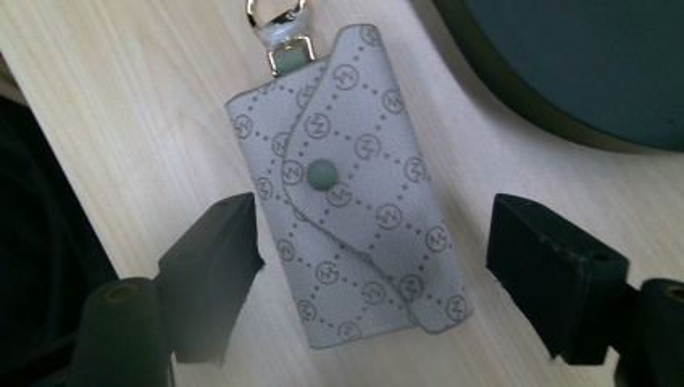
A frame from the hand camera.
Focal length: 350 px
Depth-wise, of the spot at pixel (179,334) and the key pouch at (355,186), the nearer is the spot at pixel (179,334).
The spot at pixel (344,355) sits 15.1 cm from the camera.
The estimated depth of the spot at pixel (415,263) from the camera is 11.6 cm.
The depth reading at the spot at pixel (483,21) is 10.4 cm.
